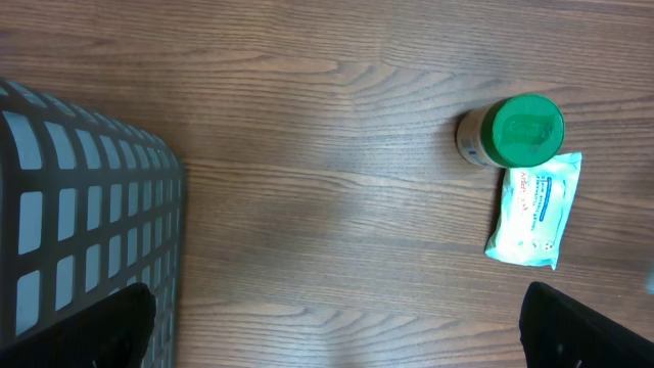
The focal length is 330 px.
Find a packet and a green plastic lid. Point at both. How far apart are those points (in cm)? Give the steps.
Packet: at (539, 187), depth: about 35.3 cm
Green plastic lid: at (523, 126), depth: about 29.1 cm
Difference across the image: about 7.6 cm
Depth difference = 35.3 - 29.1 = 6.2 cm
Straight-line distance = sqrt(difference across the image^2 + depth difference^2) = sqrt(7.6^2 + 6.2^2) = 9.8 cm
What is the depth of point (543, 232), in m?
0.361
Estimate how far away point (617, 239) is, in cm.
38.5
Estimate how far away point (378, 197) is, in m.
0.382
